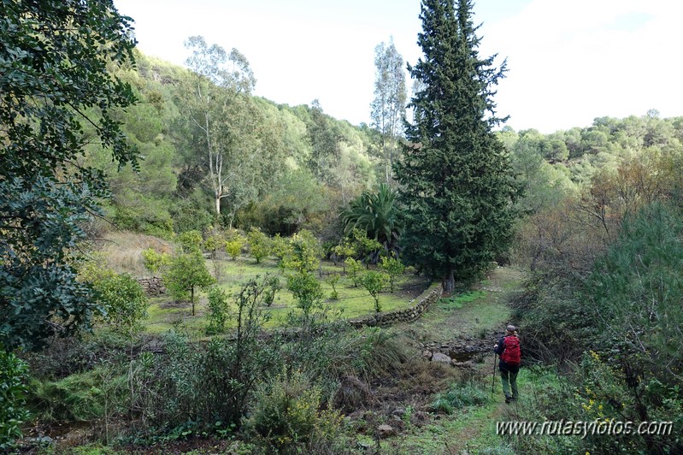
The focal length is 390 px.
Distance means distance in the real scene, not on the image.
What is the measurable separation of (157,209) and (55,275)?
62.0ft

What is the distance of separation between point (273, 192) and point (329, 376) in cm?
2630

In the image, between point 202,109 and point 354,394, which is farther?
point 202,109

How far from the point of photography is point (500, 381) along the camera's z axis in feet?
24.7

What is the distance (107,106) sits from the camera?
159 inches

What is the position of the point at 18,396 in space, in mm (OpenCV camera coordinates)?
(-2385, 1246, 2846)

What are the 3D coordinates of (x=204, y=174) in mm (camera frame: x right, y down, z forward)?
(-11808, -4612, 33281)

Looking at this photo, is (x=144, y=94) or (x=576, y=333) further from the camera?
(x=144, y=94)

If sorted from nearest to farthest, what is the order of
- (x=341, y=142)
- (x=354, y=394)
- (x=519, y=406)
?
(x=519, y=406)
(x=354, y=394)
(x=341, y=142)

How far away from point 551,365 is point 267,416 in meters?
5.79

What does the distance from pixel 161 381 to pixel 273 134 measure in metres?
31.2

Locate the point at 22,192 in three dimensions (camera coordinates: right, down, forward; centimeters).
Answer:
(-273, -30, 329)

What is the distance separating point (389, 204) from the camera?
1973 cm

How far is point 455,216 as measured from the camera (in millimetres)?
13992

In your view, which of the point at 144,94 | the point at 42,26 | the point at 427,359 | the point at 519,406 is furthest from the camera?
the point at 144,94

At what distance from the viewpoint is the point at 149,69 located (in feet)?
157

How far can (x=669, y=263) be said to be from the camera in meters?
6.08

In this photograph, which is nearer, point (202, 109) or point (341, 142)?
point (202, 109)

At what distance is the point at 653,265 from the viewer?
6.20 meters

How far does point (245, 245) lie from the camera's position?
24781 millimetres

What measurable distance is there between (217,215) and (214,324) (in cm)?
2126

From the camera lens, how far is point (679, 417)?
3.22 meters

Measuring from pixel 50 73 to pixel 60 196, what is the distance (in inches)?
39.8
